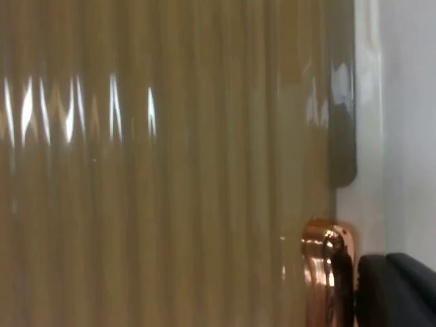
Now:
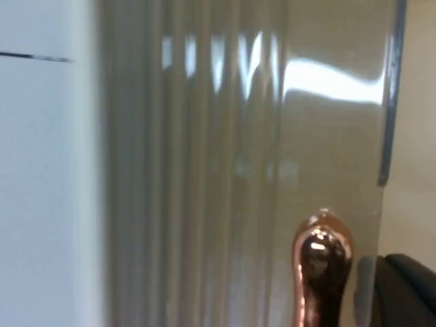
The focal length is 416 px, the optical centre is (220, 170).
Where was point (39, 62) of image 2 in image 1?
out of view
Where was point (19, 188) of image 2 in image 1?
out of view
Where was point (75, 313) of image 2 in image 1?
out of view
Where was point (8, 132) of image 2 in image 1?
out of view
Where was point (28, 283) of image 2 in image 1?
out of view
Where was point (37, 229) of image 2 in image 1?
out of view
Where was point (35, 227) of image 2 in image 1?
out of view
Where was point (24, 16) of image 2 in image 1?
out of view
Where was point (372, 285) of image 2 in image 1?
on the gripper
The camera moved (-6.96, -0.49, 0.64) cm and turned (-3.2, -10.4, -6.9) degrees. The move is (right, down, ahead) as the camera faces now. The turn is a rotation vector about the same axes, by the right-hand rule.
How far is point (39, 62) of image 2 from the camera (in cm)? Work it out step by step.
Match in image 1: out of view, so can't triangulate
Depth by eye ≈ 33.6 cm
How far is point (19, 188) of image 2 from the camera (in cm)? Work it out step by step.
Match in image 1: out of view, so can't triangulate
Depth by eye ≈ 34.7 cm
